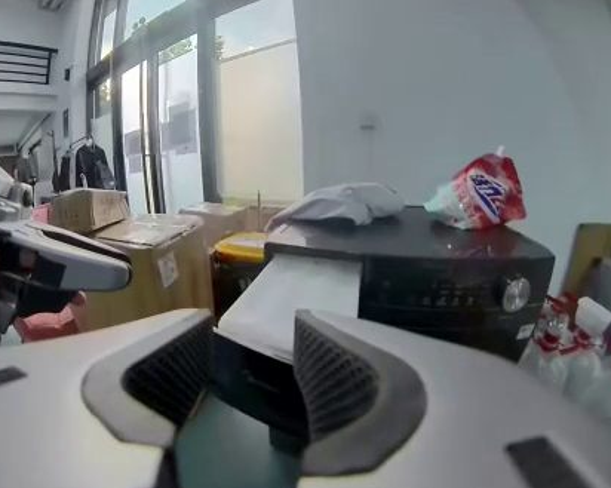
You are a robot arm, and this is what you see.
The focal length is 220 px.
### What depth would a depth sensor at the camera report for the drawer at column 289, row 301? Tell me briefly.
Roughly 0.34 meters from the viewpoint.

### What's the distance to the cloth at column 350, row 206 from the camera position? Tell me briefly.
0.55 meters from the camera.

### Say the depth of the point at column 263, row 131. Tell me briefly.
Somewhere near 1.53 meters.

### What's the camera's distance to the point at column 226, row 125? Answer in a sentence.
It's about 1.59 meters away.

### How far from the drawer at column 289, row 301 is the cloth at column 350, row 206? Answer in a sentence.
They're about 0.30 meters apart.

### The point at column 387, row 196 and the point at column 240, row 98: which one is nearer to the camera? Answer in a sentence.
I'd say the point at column 387, row 196.

